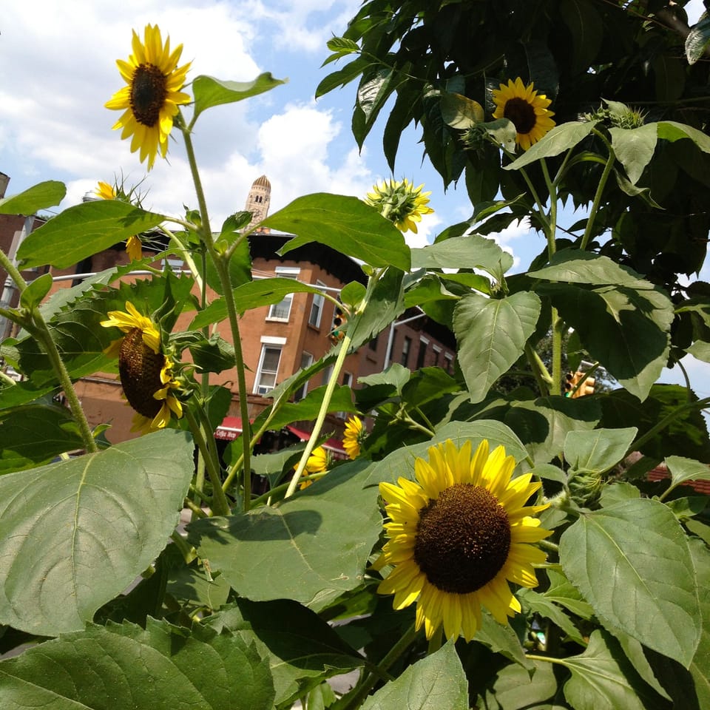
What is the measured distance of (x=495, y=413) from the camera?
0.85 metres

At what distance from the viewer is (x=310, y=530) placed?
21.5 inches

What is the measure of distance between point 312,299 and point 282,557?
1962 cm

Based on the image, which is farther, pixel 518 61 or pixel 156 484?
pixel 518 61

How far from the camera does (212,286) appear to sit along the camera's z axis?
95 cm

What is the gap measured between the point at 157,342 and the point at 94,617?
0.25 metres

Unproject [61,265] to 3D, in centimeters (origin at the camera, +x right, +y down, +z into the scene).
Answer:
(-28, -8, 61)

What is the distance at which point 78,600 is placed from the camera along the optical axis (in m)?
0.41

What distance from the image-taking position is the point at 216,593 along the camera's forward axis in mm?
631

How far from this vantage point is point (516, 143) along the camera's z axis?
1.40 metres

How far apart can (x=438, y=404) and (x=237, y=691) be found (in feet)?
2.15

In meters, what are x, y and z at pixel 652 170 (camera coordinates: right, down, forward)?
(0.61, -0.38, 1.33)

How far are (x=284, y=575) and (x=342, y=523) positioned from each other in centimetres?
8

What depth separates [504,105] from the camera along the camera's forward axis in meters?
1.39

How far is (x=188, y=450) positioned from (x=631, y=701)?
20.4 inches

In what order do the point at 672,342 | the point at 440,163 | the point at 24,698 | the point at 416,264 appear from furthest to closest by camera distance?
the point at 440,163 → the point at 672,342 → the point at 416,264 → the point at 24,698

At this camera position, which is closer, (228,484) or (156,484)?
(156,484)

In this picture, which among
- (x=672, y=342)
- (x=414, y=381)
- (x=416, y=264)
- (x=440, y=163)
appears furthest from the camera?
(x=440, y=163)

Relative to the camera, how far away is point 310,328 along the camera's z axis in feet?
63.6

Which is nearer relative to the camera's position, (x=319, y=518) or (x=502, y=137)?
(x=319, y=518)

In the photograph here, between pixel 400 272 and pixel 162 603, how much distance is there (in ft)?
1.35

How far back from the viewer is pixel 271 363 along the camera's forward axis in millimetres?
19234

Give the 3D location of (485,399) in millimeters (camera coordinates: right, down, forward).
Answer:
(180, 61, 893)
